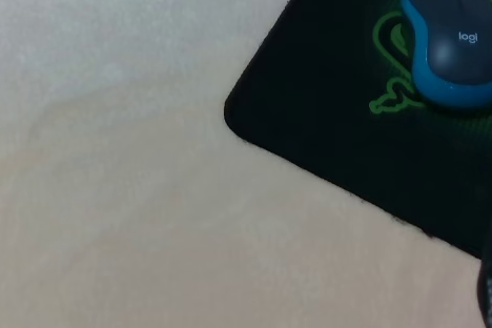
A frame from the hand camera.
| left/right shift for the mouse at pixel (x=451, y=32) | right: 15 cm |
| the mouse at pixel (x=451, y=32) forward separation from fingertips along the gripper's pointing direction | 26 cm |
